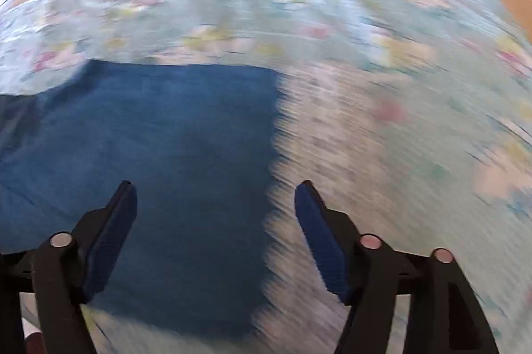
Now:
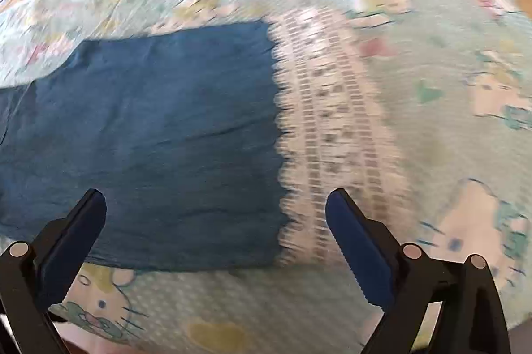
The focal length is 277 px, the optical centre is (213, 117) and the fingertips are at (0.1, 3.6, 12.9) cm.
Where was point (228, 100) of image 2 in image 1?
[226, 159]
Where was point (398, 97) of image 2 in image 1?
[403, 176]
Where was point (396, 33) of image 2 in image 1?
[413, 93]
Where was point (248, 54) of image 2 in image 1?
[253, 106]
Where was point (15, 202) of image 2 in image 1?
[7, 226]
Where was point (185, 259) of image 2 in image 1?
[161, 317]
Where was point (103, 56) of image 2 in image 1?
[107, 80]
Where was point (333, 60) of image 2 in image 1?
[341, 127]
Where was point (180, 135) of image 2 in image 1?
[172, 191]
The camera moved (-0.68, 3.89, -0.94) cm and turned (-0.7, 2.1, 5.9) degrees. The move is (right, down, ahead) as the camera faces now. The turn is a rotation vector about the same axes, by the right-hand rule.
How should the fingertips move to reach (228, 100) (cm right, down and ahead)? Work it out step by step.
Same point in image 1: (226, 159)
Lens distortion: small
Without the rotation = (226, 159) rotated by (0.7, -2.1, -5.9) degrees = (220, 154)
Disparity in y = 154 - 100 = 54 px
Pixels from centre = 154 - 117 = 37 px
Depth = (focal length * move down - pixels from centre * move ahead) / disparity = (277 * 3.89 - 37 * (-0.94)) / 54 = (1077.53 - (-34.78)) / 54 = 1112.31 / 54 = 20.6 cm
Right of the camera = (x - centre x) * depth / focal length = (228 - 213) * 20.6 / 277 = 1.1 cm
Down from the camera = (y - centre y) * depth / focal length = (100 - 117) * 20.6 / 277 = -1.3 cm
From the fingertips = (right, down, depth) - fingertips = (1.1, -1.3, 20.6) - (0.1, 3.6, 12.9) = (1.0, -4.9, 7.7) cm
Between the fingers? no
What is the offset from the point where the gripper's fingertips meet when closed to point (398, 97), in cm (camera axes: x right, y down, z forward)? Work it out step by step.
Same point in image 1: (403, 176)
Lens distortion: too large to triangulate
Depth ≈ 17.0 cm
Right of the camera ≈ 13.6 cm
Down from the camera ≈ -1.5 cm
From the fingertips = (right, down, depth) - fingertips = (13.6, -1.5, 17.0) - (0.1, 3.6, 12.9) = (13.5, -5.1, 4.1) cm
Between the fingers? no
